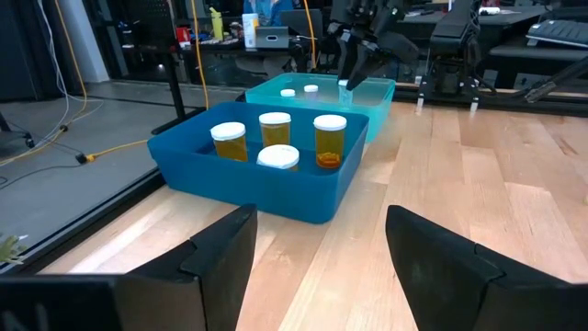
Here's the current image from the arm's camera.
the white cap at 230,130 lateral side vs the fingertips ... Left.
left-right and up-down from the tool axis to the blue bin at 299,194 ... 0.8 cm to the left, 7.5 cm down.
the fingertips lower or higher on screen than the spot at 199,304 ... Higher.
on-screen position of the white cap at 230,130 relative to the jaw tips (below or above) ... Above.
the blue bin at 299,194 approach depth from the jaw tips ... 18.6 cm.
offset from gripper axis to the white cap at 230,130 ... 9.9 cm to the left, 3.1 cm down.
